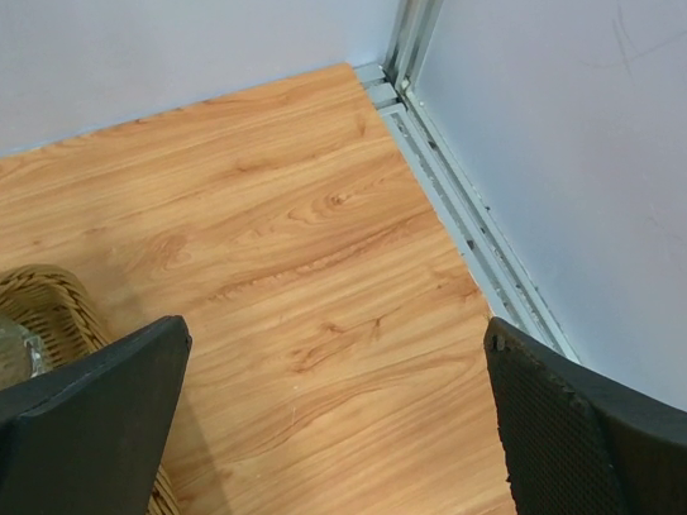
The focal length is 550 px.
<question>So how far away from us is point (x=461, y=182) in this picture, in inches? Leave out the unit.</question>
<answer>23.1</answer>
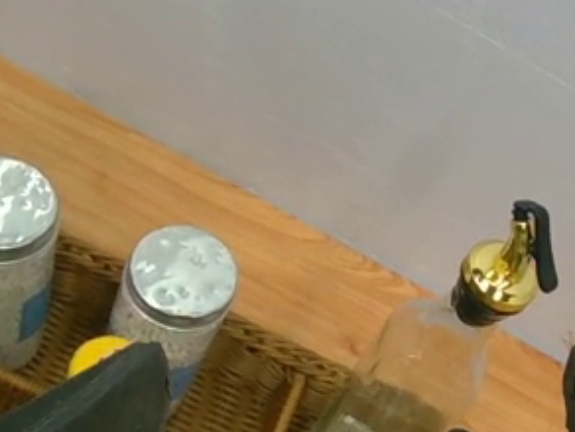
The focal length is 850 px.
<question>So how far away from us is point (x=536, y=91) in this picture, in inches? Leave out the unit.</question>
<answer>21.5</answer>
